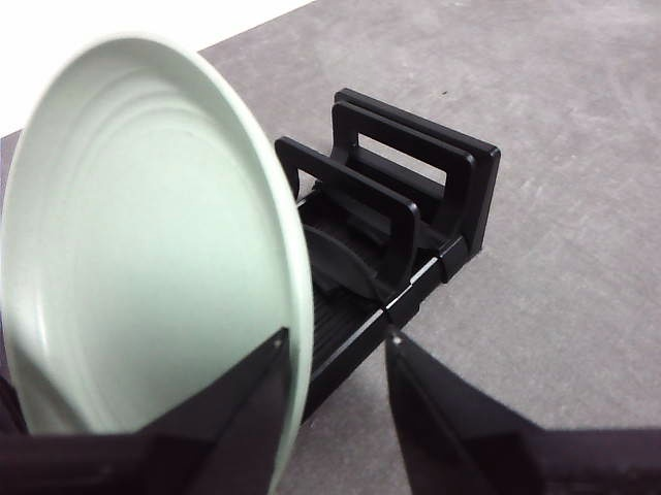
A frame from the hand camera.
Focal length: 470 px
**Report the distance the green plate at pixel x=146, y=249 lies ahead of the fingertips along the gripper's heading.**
Roughly 6.7 centimeters

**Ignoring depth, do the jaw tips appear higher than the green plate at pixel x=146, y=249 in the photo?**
No

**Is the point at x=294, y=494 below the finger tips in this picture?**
Yes

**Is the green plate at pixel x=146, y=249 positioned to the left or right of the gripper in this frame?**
Left

